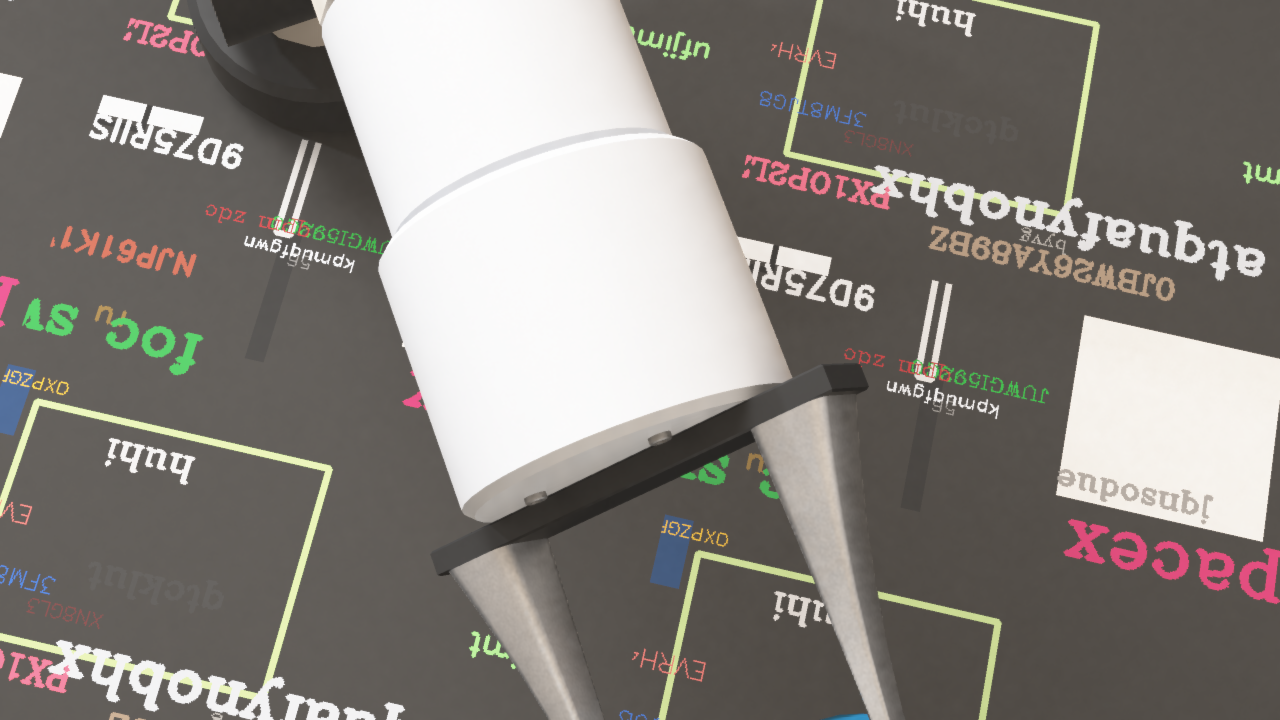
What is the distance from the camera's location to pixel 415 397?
0.74 meters

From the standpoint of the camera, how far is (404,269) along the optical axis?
1.282 ft

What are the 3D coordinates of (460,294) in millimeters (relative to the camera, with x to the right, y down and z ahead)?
(-36, -13, 379)

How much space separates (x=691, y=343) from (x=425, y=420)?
1.251 feet

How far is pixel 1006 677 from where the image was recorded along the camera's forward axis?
718mm

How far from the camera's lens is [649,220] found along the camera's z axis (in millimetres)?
380

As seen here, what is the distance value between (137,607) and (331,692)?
8.2 centimetres

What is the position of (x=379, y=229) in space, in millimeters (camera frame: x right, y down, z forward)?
(-107, -53, 767)

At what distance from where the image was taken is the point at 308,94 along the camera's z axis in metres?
0.75

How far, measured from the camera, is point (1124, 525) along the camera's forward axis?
739 millimetres

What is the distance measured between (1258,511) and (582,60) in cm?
45.1

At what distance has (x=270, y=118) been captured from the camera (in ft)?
2.54

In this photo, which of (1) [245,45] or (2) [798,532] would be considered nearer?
(2) [798,532]

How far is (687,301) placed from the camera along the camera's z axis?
0.38 meters

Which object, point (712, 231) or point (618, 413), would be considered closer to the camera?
point (618, 413)

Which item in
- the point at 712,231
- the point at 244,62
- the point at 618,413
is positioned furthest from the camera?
the point at 244,62

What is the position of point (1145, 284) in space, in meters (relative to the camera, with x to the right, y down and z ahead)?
(0.208, -0.031, 0.772)

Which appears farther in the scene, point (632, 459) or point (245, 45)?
point (245, 45)

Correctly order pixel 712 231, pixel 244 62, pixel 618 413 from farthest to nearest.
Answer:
1. pixel 244 62
2. pixel 712 231
3. pixel 618 413

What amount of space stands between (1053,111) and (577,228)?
18.41 inches

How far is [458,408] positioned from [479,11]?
0.272ft

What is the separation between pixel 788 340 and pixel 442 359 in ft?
1.27

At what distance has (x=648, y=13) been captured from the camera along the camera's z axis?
2.634ft
